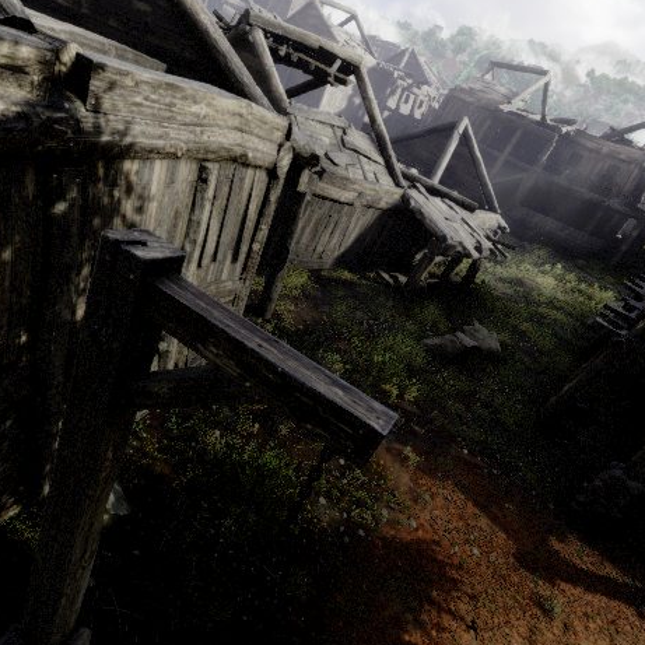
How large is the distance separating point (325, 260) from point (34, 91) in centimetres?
1275

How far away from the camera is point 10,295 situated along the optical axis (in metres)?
3.75

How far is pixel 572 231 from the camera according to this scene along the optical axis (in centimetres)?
2998

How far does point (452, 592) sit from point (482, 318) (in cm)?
1227

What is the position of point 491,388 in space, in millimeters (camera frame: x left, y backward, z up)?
(-4698, -13230, -1845)

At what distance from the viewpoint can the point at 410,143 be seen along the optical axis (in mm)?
26130

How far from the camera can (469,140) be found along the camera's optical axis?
23850 mm

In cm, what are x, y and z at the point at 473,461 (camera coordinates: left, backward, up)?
(-322, -1015, -300)

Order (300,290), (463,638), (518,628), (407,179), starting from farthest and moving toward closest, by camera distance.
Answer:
(407,179)
(300,290)
(518,628)
(463,638)

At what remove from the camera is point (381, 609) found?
251 inches

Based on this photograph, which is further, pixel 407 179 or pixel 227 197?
pixel 407 179

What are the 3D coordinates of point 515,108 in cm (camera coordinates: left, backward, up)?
(-1328, -3267, 1495)

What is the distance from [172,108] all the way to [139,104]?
0.52 metres

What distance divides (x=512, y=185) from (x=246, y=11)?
26.6 m

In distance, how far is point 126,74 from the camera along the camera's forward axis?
154 inches

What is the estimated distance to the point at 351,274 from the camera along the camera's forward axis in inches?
637

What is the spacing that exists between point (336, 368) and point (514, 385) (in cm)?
627

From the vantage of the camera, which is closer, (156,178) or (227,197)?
(156,178)

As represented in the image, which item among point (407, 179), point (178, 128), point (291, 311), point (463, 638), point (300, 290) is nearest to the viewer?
point (178, 128)

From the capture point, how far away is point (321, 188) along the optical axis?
13.4 m

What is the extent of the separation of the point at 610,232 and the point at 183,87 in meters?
38.7

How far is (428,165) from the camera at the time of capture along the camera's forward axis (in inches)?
1004

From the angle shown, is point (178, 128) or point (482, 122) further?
point (482, 122)
